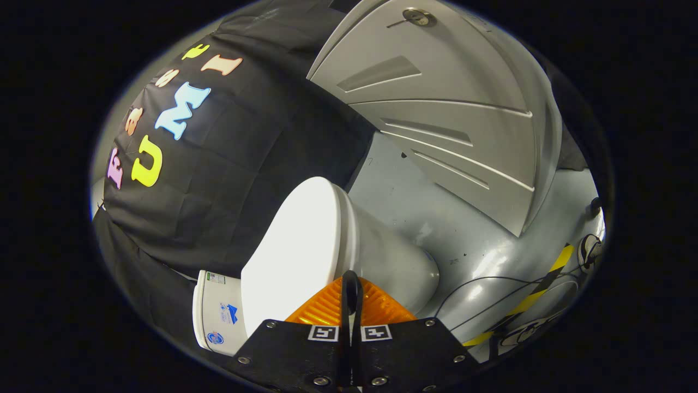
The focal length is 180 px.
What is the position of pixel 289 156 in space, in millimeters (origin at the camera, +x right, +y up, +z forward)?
(-351, 295, 908)

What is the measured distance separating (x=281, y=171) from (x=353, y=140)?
1.660 feet

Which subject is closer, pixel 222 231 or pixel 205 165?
pixel 205 165

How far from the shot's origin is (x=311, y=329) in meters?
0.06

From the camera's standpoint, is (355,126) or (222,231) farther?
(355,126)

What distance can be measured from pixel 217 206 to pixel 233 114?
1.889 ft

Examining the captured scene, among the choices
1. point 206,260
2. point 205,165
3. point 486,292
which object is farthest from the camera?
point 206,260

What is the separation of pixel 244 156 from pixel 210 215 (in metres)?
0.43

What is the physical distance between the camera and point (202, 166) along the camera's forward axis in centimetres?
67.2

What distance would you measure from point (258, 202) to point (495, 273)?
3.553ft

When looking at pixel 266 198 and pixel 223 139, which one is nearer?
pixel 223 139

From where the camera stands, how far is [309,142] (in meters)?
0.93

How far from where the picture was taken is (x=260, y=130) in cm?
77.2

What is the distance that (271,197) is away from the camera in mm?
933

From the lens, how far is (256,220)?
92.5 centimetres

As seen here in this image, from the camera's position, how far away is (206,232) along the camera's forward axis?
778mm

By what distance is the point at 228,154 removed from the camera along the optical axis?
2.393 feet

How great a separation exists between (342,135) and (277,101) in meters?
0.47

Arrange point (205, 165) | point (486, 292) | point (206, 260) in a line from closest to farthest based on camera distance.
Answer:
point (486, 292) < point (205, 165) < point (206, 260)

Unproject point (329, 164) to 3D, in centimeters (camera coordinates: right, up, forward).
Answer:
(-14.6, 27.6, 105.1)

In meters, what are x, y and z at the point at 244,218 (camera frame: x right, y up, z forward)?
(-0.623, -0.093, 0.884)

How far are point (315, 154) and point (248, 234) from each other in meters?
0.68

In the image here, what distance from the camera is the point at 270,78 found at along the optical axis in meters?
0.67
